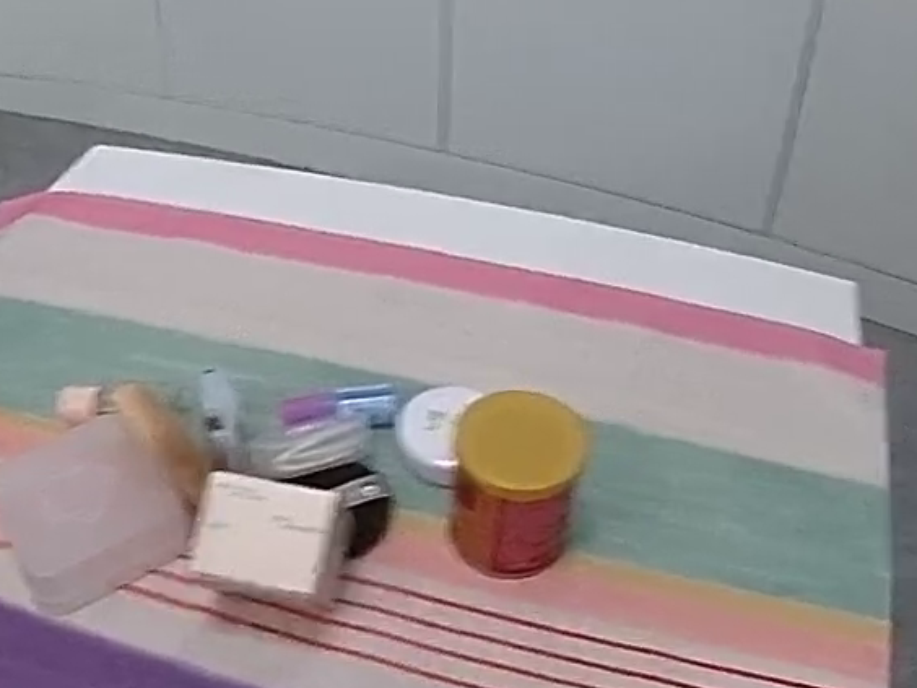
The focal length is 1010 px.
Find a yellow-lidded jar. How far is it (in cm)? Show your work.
Position in the image: (524, 448)
Endpoints: (505, 576), (528, 391)
Span in pixels = sqrt((528 - 505)^2 + (576 - 391)^2) = 186 px
True span: about 8.0 cm
Distance = focal length * true span / span in pixels = 1010 * 8.0 / 186 = 43.4 cm
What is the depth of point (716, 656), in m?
0.397
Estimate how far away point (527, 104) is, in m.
1.274
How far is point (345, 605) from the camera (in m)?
0.425
